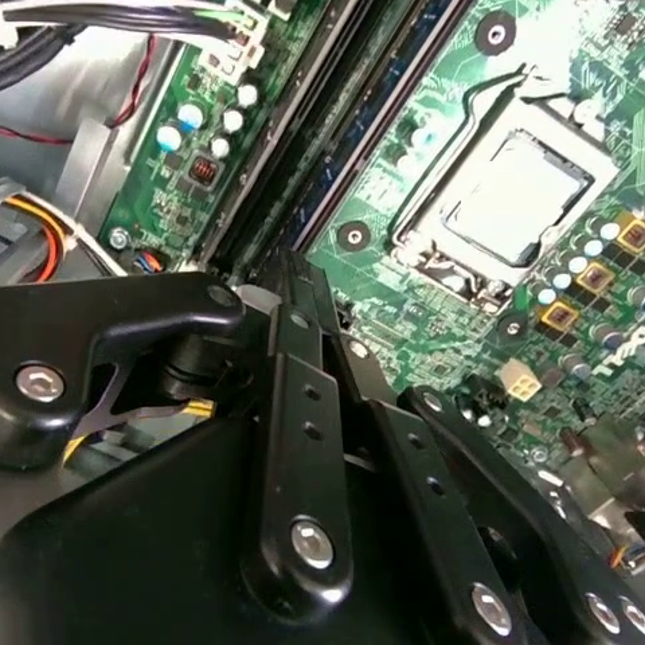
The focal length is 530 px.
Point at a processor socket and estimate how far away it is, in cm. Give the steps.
Location: (520, 174)
Opposite edges: (450, 289), (564, 99)
Size in pixels = sqrt((564 - 450)**2 + (289 - 99)**2) = 222 px
Real size ~ 7.1 cm
Distance from the camera = focal length * real size / size in pixels = 530 * 7.1 / 222 = 17.0 cm
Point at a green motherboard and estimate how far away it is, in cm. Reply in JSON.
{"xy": [542, 131], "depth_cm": 16.8}
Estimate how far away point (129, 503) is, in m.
0.067
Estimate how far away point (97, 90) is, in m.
0.183
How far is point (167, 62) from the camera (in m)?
0.169
